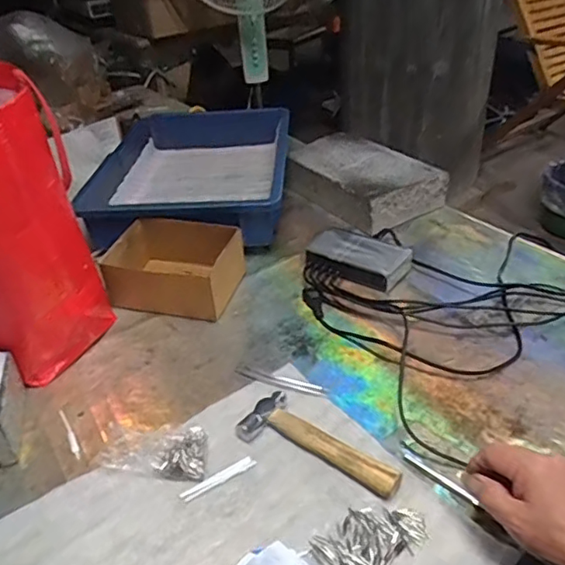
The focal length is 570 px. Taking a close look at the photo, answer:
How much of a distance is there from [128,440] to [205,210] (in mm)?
329

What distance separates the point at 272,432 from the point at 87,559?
190 mm

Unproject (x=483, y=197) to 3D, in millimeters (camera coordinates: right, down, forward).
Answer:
(631, -266, 1796)

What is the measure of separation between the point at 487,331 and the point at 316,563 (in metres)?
0.326

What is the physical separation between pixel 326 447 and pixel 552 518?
199 millimetres

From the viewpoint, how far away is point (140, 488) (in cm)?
51.2

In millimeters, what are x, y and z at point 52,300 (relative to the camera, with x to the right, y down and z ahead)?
(-239, 19, 594)

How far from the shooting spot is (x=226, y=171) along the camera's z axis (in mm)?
977

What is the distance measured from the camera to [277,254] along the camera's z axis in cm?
79.2

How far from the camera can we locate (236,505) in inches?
19.41

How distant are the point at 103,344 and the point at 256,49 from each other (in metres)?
0.938

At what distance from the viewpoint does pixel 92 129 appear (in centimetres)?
104.8

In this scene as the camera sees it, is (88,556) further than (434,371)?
No

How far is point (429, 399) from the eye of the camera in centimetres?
58.0

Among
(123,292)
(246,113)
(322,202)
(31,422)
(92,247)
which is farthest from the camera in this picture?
(246,113)

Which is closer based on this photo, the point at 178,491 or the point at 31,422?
the point at 178,491

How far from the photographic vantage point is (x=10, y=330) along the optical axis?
22.88 inches

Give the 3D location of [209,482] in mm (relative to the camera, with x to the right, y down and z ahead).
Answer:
(-66, 179, 514)

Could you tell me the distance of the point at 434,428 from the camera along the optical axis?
0.551m

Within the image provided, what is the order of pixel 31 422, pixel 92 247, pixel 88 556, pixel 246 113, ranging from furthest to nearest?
pixel 246 113, pixel 92 247, pixel 31 422, pixel 88 556

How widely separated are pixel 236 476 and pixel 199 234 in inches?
13.14

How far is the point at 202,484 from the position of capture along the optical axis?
512mm
